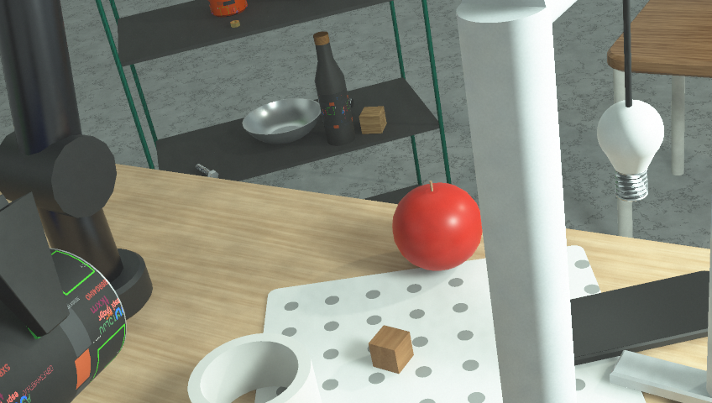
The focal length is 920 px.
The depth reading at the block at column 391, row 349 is 28.8 inches.
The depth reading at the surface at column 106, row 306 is 18.7 inches.
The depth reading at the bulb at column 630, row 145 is 14.7 inches.
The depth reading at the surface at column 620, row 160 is 15.0 inches.
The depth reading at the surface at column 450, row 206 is 32.0 inches.
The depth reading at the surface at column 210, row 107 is 115.4 inches.
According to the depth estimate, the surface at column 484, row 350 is 29.5 inches from the camera.
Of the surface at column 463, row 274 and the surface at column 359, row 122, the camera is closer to the surface at column 463, row 274.
